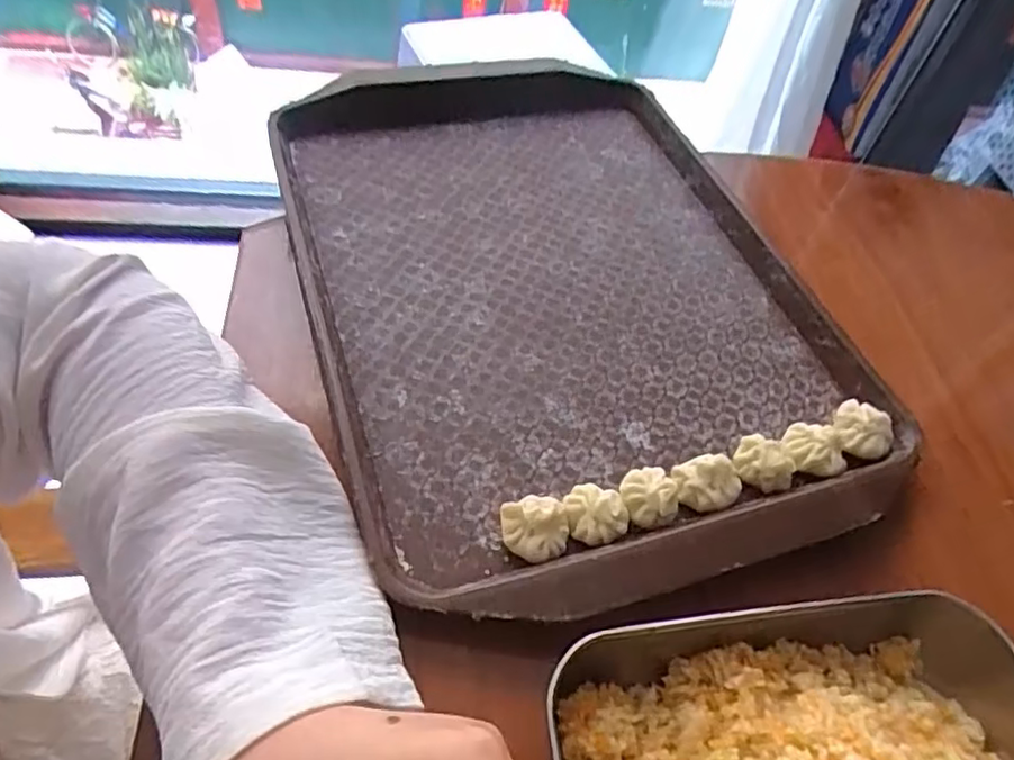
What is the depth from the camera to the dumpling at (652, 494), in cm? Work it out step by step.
Edge pixels: (648, 467), (648, 529)
True size parallel to the image plane: about 3.1 cm
Size in the image = 529 - 467 = 62 px
Focal length: about 690 px
Distance = focal length * true size / size in the image = 690 * 3.1 / 62 = 34.5 cm
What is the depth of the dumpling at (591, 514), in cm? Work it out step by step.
Edge pixels: (566, 514), (628, 514)
True size parallel to the image plane: about 3.0 cm
Size in the image = 628 - 566 = 62 px
Distance = focal length * true size / size in the image = 690 * 3.0 / 62 = 33.4 cm
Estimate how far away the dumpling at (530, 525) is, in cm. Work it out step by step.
Edge pixels: (500, 529), (569, 529)
True size parallel to the image plane: about 3.2 cm
Size in the image = 569 - 500 = 69 px
Distance = focal length * true size / size in the image = 690 * 3.2 / 69 = 32.0 cm
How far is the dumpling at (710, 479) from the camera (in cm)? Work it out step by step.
Edge pixels: (679, 502), (739, 478)
True size parallel to the image plane: about 3.3 cm
Size in the image = sqrt((739 - 679)^2 + (502 - 478)^2) = 65 px
Distance = focal length * true size / size in the image = 690 * 3.3 / 65 = 35.0 cm
